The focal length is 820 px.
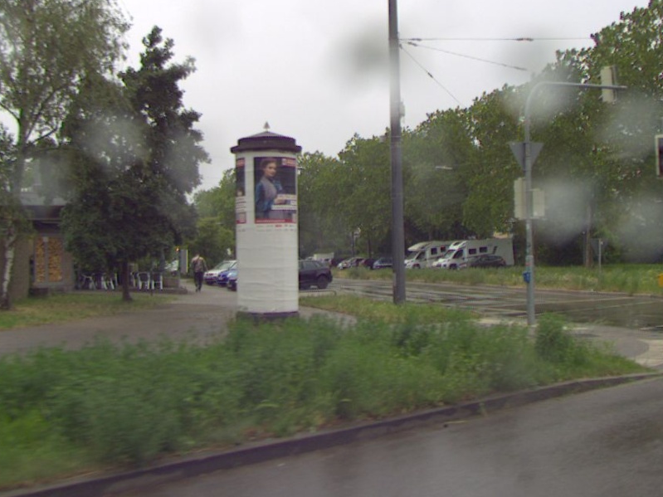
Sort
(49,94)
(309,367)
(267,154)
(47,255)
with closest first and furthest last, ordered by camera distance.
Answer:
(309,367) → (267,154) → (49,94) → (47,255)

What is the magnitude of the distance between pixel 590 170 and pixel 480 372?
50358mm

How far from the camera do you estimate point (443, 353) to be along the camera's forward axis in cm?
880

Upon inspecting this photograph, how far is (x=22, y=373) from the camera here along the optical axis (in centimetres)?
640

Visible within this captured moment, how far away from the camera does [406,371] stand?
7795 millimetres

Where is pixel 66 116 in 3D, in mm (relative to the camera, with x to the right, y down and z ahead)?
(-7444, -3555, 22612)

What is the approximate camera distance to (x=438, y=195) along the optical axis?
7799 cm

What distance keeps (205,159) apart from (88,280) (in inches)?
485

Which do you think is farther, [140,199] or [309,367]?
[140,199]

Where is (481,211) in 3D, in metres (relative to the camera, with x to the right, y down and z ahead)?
(12.48, -2.99, 70.43)

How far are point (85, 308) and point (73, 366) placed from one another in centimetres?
1779

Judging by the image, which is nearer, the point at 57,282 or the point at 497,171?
the point at 57,282

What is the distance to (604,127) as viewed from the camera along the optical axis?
56289 millimetres

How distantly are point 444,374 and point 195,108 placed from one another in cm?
2081

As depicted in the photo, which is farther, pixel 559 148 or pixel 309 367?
pixel 559 148

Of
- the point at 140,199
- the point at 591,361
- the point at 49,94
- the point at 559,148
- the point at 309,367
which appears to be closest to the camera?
the point at 309,367

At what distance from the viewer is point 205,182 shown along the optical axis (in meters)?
26.8

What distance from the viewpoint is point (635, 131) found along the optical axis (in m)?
52.5

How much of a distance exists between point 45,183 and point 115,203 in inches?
131

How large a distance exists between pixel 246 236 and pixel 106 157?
11631 mm

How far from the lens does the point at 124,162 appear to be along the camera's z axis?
26.0 m

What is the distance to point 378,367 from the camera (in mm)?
8122

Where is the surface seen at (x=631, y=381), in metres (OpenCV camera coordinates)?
(3.25, 1.39, 9.28)
